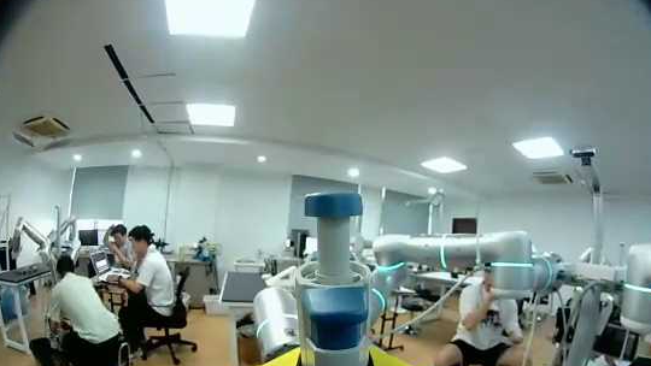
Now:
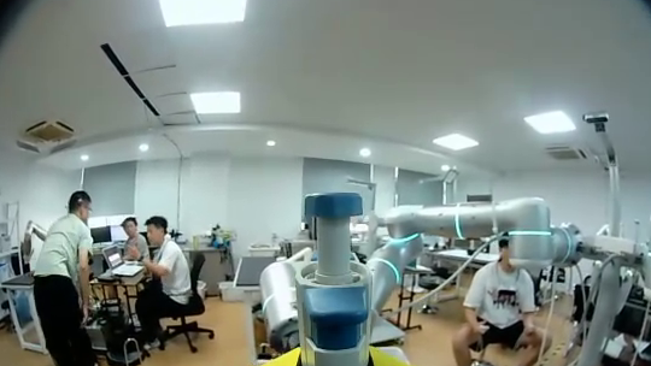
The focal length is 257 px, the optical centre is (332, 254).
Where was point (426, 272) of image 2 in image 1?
[409, 294]
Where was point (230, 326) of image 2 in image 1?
[214, 341]
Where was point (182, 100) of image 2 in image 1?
[178, 109]
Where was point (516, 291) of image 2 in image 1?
[499, 312]
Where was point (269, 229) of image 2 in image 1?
[255, 245]
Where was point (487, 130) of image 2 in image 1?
[476, 155]
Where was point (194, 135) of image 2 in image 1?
[187, 145]
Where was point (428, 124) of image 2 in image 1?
[418, 147]
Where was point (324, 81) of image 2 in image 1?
[319, 101]
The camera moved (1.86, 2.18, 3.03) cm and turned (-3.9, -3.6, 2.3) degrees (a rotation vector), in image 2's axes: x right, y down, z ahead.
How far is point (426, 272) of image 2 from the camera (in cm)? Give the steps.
Match in image 1: (409, 294)
Lens distortion: small
With the camera's turn undone = (409, 294) rotated by (3.9, 3.6, -2.3) degrees = (427, 273)
Shift in x = 427 - 426 = 1 px, too small to triangulate
Depth by eye: about 265.1 cm
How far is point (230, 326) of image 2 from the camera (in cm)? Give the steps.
Match in image 1: (214, 341)
Lens distortion: too large to triangulate
Depth by eye: about 266.6 cm
